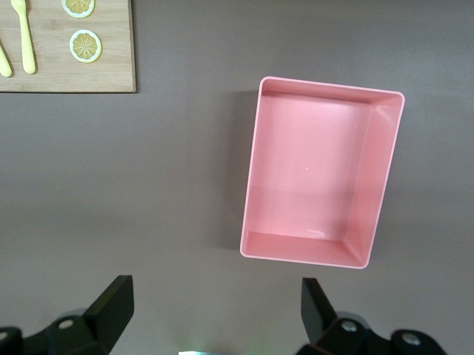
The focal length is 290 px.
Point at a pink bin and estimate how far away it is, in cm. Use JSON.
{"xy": [324, 137], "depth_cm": 58.4}
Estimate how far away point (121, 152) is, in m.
0.60
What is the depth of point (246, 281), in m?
0.65
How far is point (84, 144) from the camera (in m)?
0.60
